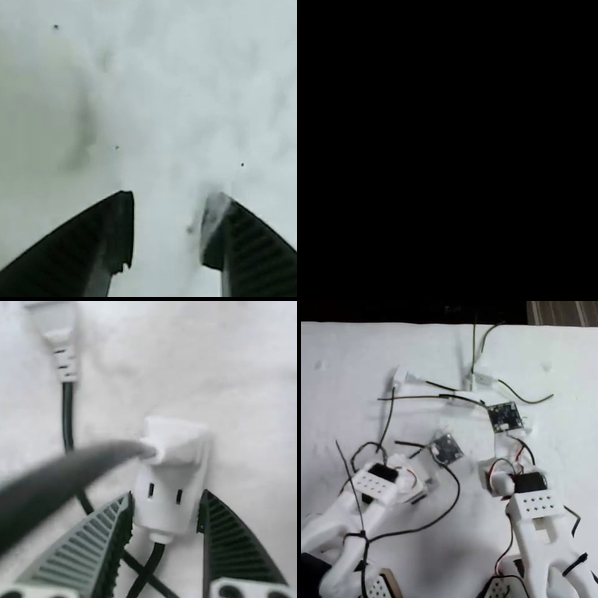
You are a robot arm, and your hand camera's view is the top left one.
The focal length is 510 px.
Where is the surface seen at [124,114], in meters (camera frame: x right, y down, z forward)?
(-0.008, -0.012, 0.179)

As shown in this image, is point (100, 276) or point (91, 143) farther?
point (91, 143)

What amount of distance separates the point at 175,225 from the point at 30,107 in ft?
0.22

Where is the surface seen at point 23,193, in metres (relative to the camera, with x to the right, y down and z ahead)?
(-0.043, 0.016, 0.177)

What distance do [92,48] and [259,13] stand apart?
61 mm

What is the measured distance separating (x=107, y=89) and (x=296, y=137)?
0.226 feet

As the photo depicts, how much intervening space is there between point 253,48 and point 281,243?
0.277 feet

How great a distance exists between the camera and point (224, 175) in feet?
0.58

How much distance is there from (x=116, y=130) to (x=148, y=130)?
0.01m

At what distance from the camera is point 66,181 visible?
17.8 centimetres

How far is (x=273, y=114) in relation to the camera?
179 mm

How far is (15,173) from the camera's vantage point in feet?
0.58

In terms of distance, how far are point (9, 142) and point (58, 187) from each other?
0.02 metres

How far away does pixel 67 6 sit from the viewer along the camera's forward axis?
180 millimetres

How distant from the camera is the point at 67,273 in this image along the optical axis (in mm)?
105

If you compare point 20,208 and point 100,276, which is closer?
point 100,276

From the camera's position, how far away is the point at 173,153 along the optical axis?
178mm

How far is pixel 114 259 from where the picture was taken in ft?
0.41

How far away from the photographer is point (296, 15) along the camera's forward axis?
180 mm

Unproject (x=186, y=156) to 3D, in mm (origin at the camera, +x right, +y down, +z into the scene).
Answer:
(13, 3, 178)
